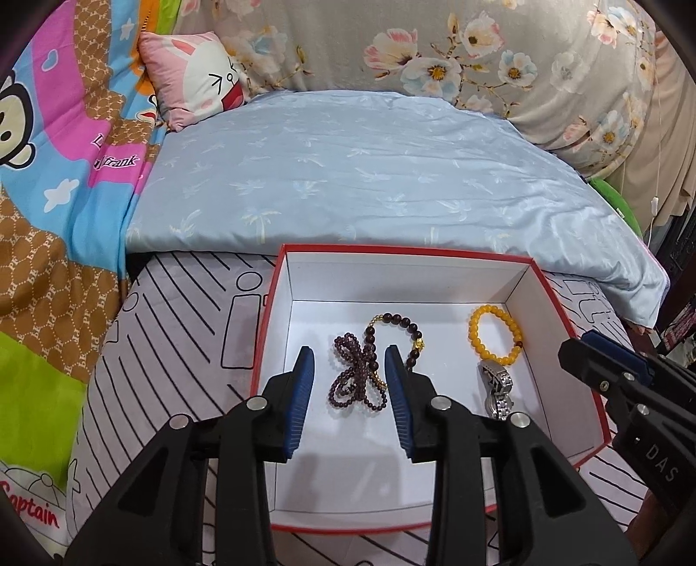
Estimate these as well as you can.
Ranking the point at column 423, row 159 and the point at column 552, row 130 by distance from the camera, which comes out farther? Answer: the point at column 552, row 130
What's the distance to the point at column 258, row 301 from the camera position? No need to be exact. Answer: about 236 mm
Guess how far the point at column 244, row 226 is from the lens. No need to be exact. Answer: about 255 mm
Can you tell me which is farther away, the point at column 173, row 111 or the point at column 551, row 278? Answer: the point at column 173, row 111
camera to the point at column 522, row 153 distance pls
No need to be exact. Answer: about 642 mm
